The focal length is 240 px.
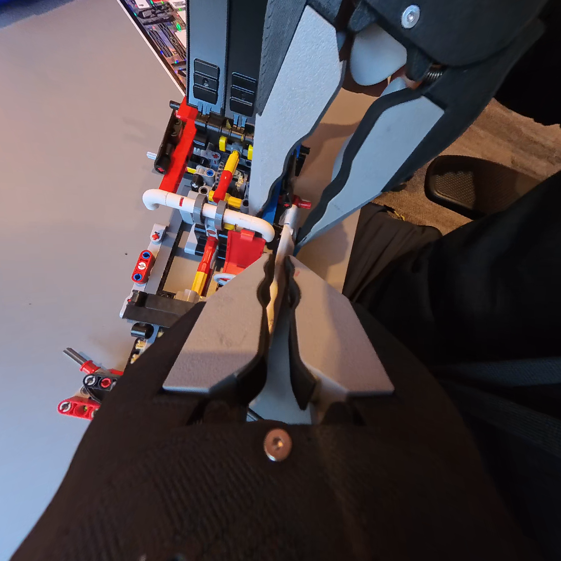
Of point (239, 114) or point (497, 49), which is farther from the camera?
point (239, 114)

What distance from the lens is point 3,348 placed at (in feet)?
0.49

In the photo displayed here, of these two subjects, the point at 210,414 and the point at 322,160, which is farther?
the point at 322,160

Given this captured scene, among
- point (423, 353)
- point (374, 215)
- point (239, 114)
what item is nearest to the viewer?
point (239, 114)

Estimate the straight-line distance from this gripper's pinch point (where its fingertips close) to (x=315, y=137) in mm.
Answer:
168

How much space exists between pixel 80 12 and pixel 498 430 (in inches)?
18.17

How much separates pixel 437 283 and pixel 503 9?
0.548ft

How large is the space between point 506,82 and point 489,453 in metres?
0.29

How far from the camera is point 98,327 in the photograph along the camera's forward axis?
16.3 cm

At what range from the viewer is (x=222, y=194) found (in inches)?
5.95

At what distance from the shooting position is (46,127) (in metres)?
0.19

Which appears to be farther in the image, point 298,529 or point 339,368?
point 339,368

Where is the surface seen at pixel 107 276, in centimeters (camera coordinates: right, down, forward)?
(-12.7, -0.3, 17.3)

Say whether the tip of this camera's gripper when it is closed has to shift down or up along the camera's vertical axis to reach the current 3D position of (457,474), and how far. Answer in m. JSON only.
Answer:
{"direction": "down", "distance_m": 0.055}

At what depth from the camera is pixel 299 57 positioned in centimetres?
9.7

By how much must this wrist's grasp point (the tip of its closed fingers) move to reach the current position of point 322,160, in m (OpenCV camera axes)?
(0.043, -0.107, 0.088)

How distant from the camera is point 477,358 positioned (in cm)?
15.6

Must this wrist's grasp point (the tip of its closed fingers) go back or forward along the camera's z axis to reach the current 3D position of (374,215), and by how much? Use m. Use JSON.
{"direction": "forward", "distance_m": 0.163}

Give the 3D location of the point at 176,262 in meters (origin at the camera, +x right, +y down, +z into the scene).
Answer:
(-0.082, -0.014, 0.186)

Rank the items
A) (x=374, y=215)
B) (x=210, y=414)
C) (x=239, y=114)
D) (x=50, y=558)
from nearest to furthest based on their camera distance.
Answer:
(x=50, y=558) < (x=210, y=414) < (x=239, y=114) < (x=374, y=215)

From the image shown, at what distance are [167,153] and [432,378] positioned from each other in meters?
0.18

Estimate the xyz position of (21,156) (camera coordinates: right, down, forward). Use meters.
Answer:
(-0.197, -0.094, 0.179)

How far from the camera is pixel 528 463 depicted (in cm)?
11.6

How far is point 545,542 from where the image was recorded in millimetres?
108

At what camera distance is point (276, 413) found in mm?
175

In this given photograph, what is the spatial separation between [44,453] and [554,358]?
0.28 m

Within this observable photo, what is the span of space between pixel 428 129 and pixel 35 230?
0.25 meters
